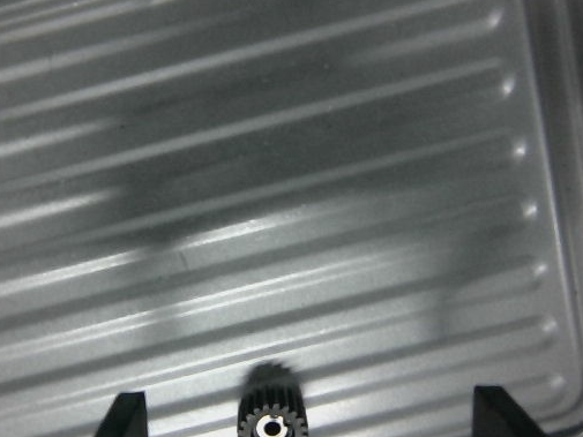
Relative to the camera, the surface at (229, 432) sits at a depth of 0.174 metres.
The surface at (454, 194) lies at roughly 0.165 metres from the camera.
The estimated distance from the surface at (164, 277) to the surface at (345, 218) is 0.058 metres.
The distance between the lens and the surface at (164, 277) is 0.164 metres.
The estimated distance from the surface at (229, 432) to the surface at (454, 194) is 0.104 metres.
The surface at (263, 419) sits 0.164 metres from the camera.
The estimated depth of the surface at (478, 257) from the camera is 0.169 metres.
